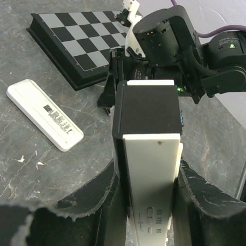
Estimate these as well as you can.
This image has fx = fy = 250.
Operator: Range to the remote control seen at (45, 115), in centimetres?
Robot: Approx. 37.8cm.
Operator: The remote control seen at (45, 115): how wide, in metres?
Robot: Approx. 0.044m.
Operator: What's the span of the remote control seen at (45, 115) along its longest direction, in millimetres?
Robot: Approx. 131mm.
